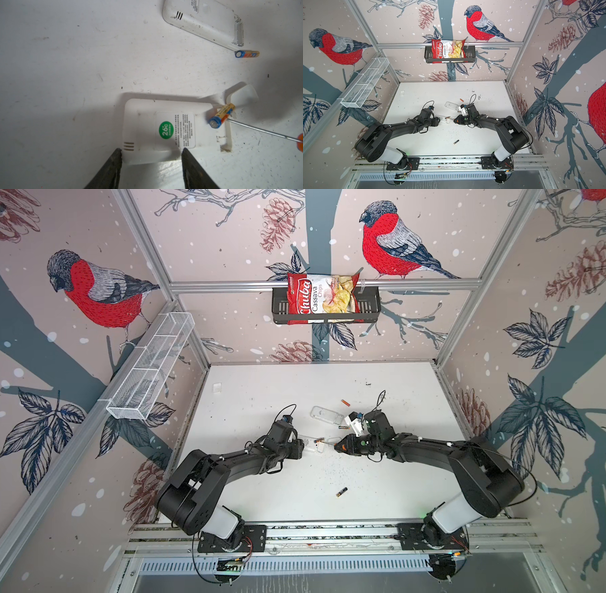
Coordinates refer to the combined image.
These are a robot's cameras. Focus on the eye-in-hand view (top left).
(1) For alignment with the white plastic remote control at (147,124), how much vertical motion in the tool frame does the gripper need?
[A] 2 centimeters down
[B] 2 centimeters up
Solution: B
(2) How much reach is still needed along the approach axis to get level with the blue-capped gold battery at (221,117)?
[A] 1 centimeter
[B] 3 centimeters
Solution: B
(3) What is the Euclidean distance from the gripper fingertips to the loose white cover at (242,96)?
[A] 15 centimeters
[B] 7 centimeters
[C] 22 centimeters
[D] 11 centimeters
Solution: A
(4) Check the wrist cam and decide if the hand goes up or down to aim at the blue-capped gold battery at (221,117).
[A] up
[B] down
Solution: A
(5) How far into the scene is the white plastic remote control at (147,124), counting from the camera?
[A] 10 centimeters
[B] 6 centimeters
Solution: A
